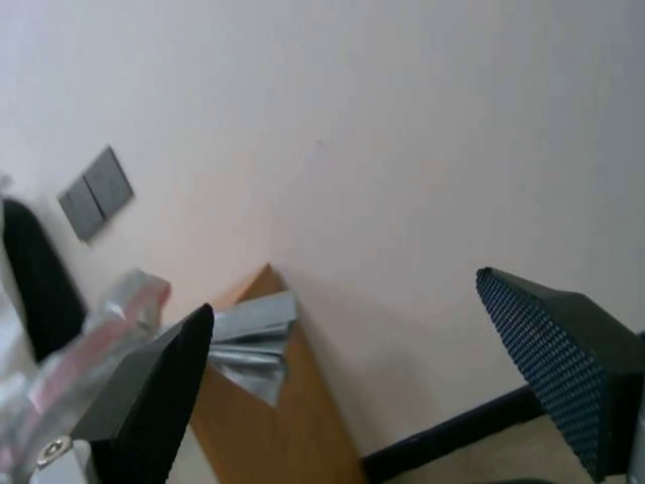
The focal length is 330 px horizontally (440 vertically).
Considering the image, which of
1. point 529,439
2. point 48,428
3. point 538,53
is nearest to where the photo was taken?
point 48,428

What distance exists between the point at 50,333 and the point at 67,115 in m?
0.36

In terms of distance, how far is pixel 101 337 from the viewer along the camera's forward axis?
1.410ft

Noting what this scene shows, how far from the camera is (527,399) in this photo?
634 mm

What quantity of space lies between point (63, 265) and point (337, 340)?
676 mm

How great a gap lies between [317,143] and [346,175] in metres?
0.07

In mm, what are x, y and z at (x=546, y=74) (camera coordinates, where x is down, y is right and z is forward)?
(-200, 350, 510)

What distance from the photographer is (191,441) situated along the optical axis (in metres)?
0.37

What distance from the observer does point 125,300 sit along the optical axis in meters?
0.46

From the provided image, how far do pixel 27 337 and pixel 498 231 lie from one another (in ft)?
3.11

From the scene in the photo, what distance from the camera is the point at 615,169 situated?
20.51 inches

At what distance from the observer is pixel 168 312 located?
75.6 cm

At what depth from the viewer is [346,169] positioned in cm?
60.7

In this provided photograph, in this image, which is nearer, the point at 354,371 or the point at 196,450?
the point at 196,450

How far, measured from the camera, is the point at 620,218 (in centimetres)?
53.5

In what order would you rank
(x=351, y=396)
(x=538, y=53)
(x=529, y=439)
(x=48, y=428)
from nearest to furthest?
1. (x=48, y=428)
2. (x=538, y=53)
3. (x=529, y=439)
4. (x=351, y=396)

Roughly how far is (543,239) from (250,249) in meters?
0.55

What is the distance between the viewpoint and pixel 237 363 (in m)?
0.38

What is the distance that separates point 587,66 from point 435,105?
22.3cm

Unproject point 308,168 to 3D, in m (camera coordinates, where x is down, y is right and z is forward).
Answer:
(-0.108, -0.027, 0.621)

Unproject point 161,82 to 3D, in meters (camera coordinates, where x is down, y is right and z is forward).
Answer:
(-0.240, -0.319, 0.643)

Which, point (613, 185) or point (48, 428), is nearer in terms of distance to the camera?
point (48, 428)
